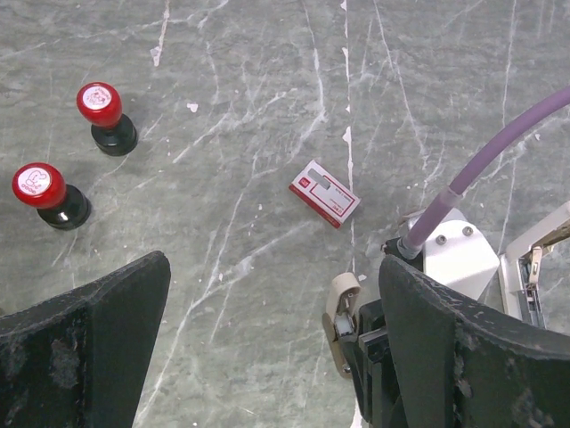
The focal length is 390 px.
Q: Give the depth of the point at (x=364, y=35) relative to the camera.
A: approximately 49.9 cm
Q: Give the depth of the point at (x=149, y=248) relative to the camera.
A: approximately 37.4 cm
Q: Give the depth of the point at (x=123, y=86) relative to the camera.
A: approximately 42.1 cm
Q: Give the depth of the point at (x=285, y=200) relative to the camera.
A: approximately 41.2 cm
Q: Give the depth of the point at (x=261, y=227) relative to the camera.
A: approximately 39.9 cm
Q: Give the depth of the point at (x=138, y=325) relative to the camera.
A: approximately 11.8 cm
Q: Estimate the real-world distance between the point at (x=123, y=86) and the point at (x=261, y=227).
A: approximately 21.7 cm
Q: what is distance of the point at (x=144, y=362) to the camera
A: approximately 12.4 cm
